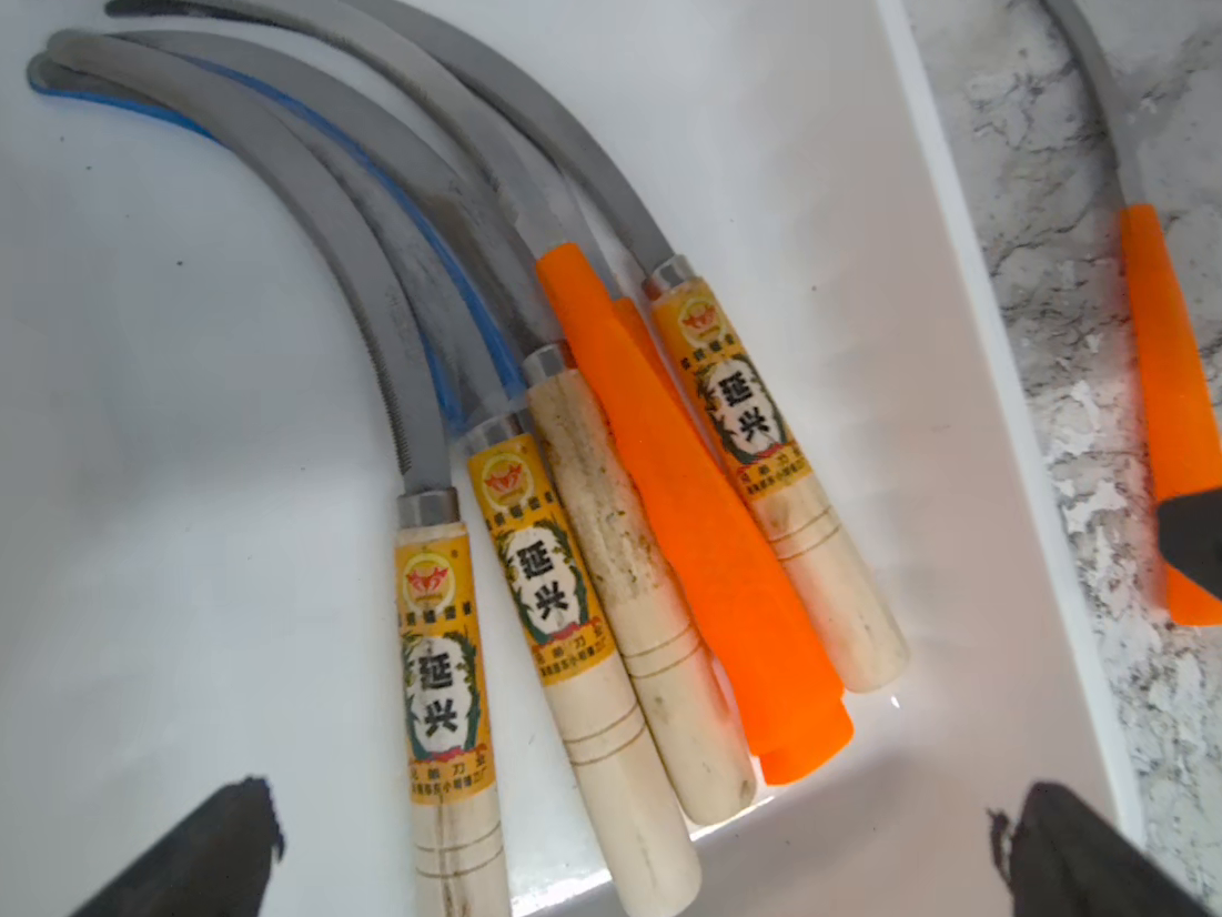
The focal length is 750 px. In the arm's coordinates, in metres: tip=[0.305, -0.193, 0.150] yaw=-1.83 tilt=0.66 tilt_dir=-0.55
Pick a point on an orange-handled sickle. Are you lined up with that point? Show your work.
Orange-handled sickle: pixel (745, 605)
Spot straight below the gripper: (533, 656)
Error right in the image ≈ 0.055 m
Error up in the image ≈ 0.014 m
Image right, in the arm's axes = (cos(yaw), sin(yaw)) = (cos(-1.83), sin(-1.83)) = (-0.256, -0.967)
Image up, in the arm's axes = (-sin(yaw), cos(yaw)) = (0.967, -0.256)
Move = error right * image right + error up * image up = 0.055 * (-0.256, -0.967) + 0.014 * (0.967, -0.256) = (-0.001, -0.057) m
New position = tip + move = (0.305, -0.193) + (-0.001, -0.057) = (0.304, -0.250) m
Length of the move = sqrt((-0.001)^2 + (-0.057)^2) = 0.057 m
Lined up (within 0.02 m)? 0.057 >= 0.02, so no
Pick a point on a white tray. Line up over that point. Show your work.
White tray: pixel (101, 461)
Spot straight below the gripper: (533, 656)
Error right in the image ≈ -0.119 m
Error up in the image ≈ 0.051 m
Image right, in the arm's axes = (cos(yaw), sin(yaw)) = (cos(-1.83), sin(-1.83)) = (-0.256, -0.967)
Image up, in the arm's axes = (-sin(yaw), cos(yaw)) = (0.967, -0.256)
Move = error right * image right + error up * image up = -0.119 * (-0.256, -0.967) + 0.051 * (0.967, -0.256) = (0.080, 0.102) m
New position = tip + move = (0.305, -0.193) + (0.080, 0.102) = (0.385, -0.091) m
Length of the move = sqrt(0.080^2 + 0.102^2) = 0.130 m
Lined up to begin with (within 0.02 m)? 0.130 >= 0.02, so no
